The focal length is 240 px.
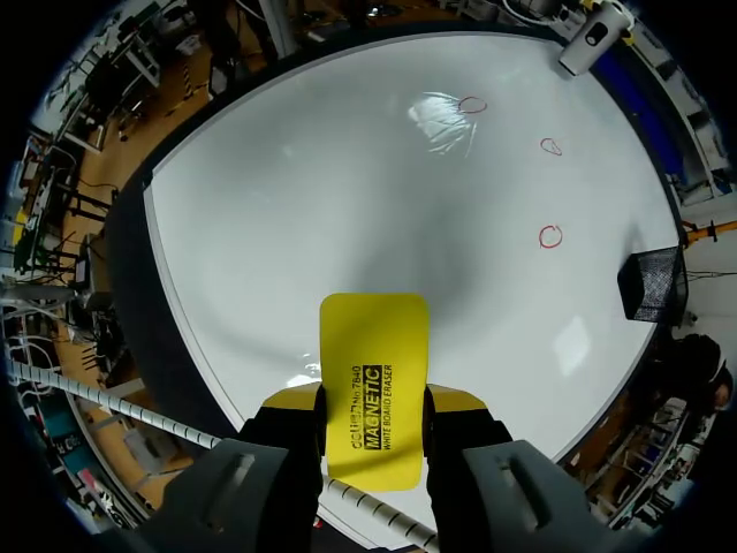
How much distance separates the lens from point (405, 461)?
3.42 inches

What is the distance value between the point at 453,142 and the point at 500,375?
0.22 meters

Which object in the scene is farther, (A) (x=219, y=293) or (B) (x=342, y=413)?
(A) (x=219, y=293)

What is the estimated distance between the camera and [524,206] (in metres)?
0.19

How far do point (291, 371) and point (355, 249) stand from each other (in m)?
0.11

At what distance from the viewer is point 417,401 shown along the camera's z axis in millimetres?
91

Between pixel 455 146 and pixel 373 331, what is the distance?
7.51 inches

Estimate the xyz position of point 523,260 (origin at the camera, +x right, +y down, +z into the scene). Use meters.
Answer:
(0.134, -0.019, 0.189)

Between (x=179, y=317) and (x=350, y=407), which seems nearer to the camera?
(x=350, y=407)

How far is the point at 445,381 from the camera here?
184mm

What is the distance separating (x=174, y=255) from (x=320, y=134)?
0.19m

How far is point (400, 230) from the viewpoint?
0.618 feet

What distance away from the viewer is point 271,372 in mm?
182

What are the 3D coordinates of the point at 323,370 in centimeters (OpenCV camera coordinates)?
(-2.1, 3.6, 9.3)

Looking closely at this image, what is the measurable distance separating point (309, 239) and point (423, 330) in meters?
0.13

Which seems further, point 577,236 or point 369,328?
point 577,236

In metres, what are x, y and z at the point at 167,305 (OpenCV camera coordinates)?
(-0.215, 0.025, 0.183)

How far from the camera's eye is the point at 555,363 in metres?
0.18

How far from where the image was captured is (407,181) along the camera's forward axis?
0.624 ft

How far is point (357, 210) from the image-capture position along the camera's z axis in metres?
0.19

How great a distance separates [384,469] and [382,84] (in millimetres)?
314
